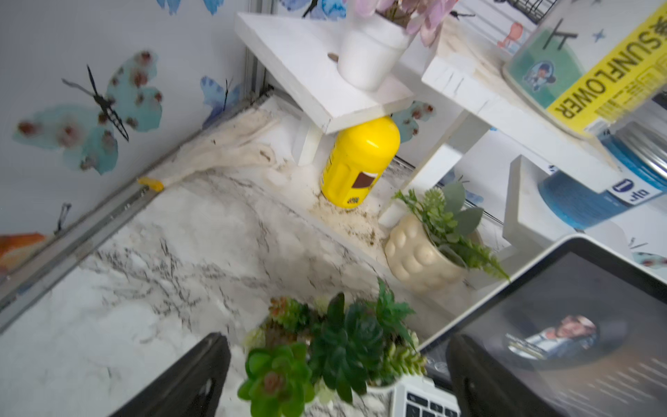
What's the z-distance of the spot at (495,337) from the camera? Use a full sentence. Looking through the camera, the spot at (495,337) is about 21.1 cm away.
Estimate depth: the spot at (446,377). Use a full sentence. The range from the camera to the spot at (446,377) is 25.9 cm.
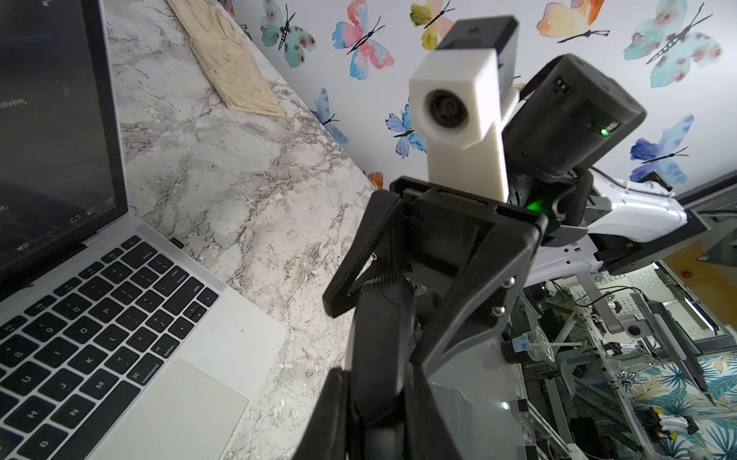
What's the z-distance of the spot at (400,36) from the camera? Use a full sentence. Looking through the camera, the spot at (400,36) is about 58.5 cm away.
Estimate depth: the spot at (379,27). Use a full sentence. The range from the camera to the spot at (379,27) is 58.5 cm.
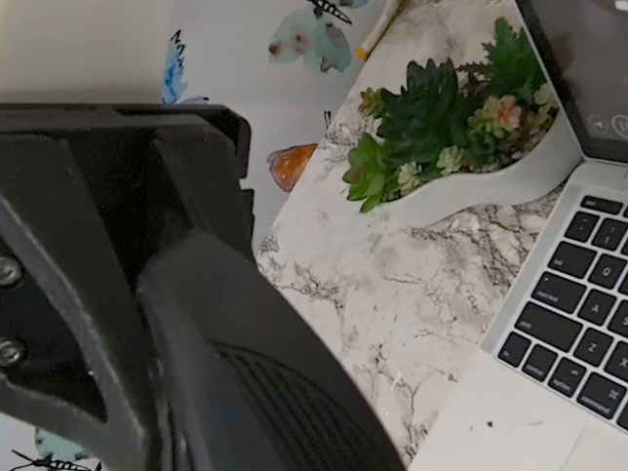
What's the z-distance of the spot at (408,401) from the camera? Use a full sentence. Looking through the camera, the spot at (408,401) is about 41.4 cm away.
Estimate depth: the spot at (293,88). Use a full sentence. The range from the camera to the spot at (293,88) is 72.0 cm.
